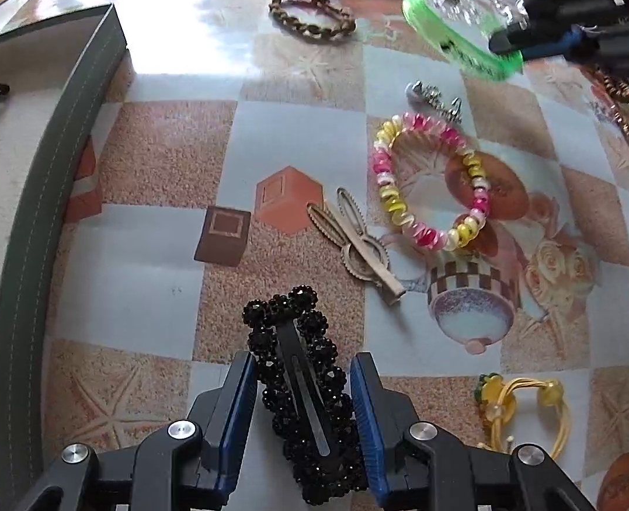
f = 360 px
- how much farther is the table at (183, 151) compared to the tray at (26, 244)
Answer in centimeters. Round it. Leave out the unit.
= 5
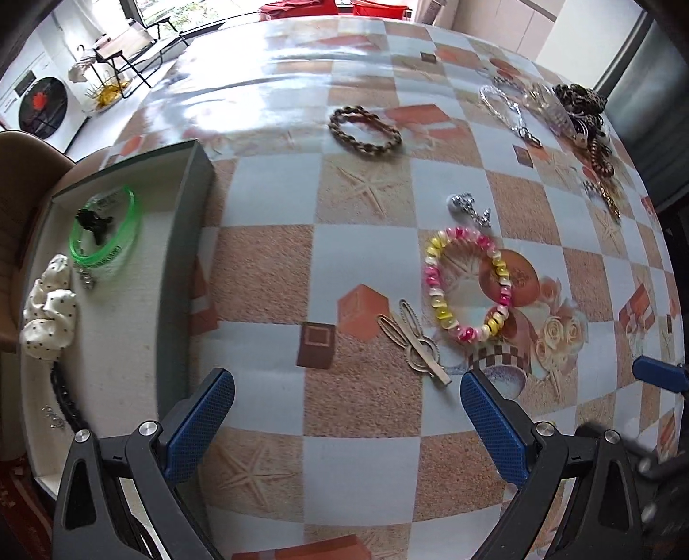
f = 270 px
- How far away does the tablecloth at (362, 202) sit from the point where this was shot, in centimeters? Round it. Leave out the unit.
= 18
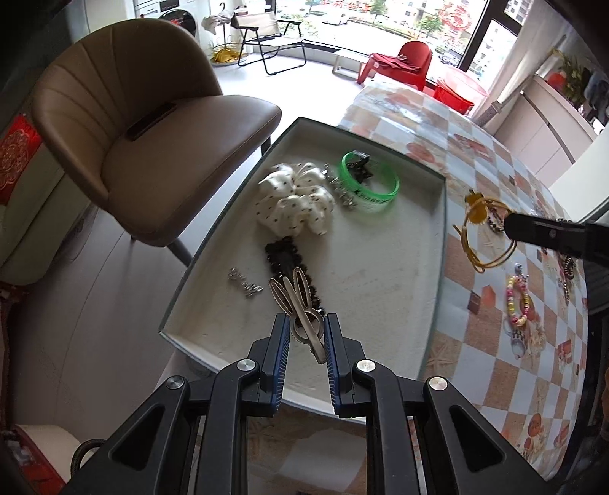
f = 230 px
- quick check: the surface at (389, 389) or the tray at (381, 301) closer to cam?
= surface at (389, 389)
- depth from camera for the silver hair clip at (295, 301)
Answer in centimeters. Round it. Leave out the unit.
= 13
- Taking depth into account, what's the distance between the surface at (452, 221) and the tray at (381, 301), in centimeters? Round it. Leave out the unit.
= 17
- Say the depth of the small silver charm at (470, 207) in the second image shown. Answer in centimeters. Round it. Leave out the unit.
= 18
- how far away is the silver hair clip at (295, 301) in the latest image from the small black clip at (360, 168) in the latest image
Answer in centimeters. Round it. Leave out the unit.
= 19
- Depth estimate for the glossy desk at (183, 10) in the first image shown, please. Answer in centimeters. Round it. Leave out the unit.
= 20
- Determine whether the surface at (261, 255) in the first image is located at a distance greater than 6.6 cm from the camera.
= yes
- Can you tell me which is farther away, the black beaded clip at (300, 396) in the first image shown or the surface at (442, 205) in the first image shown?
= surface at (442, 205) in the first image shown
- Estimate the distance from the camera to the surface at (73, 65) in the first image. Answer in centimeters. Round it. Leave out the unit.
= 17
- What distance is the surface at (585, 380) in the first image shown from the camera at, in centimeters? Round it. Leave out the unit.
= 14
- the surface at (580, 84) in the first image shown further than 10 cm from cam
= yes
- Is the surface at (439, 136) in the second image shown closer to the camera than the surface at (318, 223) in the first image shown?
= no
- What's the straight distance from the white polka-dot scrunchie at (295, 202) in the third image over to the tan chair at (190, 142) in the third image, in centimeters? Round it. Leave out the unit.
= 43
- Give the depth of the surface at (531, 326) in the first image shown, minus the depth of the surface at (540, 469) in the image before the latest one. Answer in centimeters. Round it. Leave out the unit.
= 11
